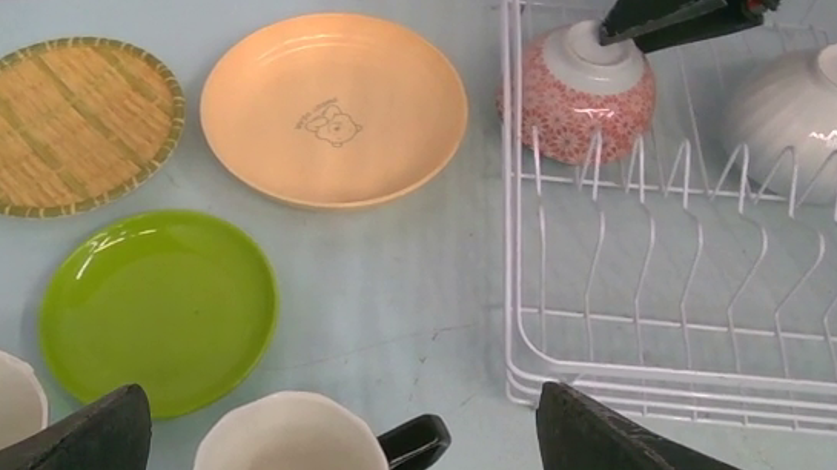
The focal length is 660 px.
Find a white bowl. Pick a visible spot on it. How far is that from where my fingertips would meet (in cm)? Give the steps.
Where the fingertips would meet: pixel (343, 397), depth ≈ 14.9 cm
White bowl: pixel (823, 108), depth ≈ 42.7 cm
Ahead = object depth − fingertip depth = 42.7 − 14.9 = 27.8 cm
Right of the fingertips ≈ 31.1 cm
Down from the fingertips ≈ -15.5 cm
Distance = √(ahead² + right² + down²) = √(27.8² + 31.1² + (-15.5)²) = 44.5 cm
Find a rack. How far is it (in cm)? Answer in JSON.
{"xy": [724, 304], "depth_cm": 44.7}
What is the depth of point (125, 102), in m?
0.511
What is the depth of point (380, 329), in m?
0.434
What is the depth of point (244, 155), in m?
0.490
